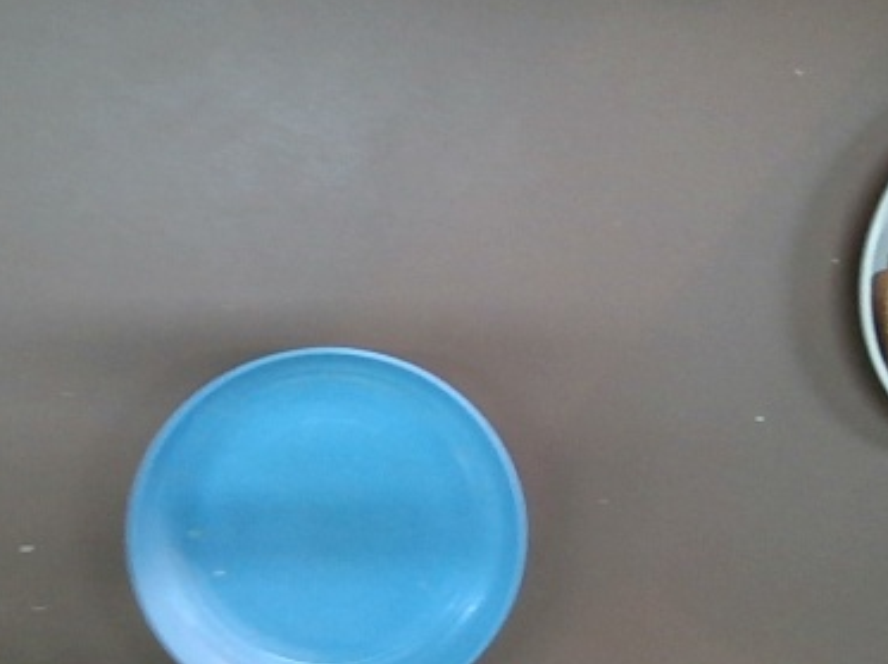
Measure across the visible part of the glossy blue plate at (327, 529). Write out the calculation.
Actual span ≈ 20.0 cm
Edge pixels: (127, 535), (524, 535)
Apparent span = 524 − 127 = 397 px
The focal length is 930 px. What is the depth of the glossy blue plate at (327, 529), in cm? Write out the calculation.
Depth = focal length × actual span ÷ apparent span = 930 × 20.0 ÷ 397 = 46.9 cm
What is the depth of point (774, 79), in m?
0.452
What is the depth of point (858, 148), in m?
0.461
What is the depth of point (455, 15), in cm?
43.8
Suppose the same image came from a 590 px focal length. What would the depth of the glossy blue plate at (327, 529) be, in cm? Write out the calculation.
Depth = focal length × actual span ÷ apparent span = 590 × 20.0 ÷ 397 = 29.7 cm
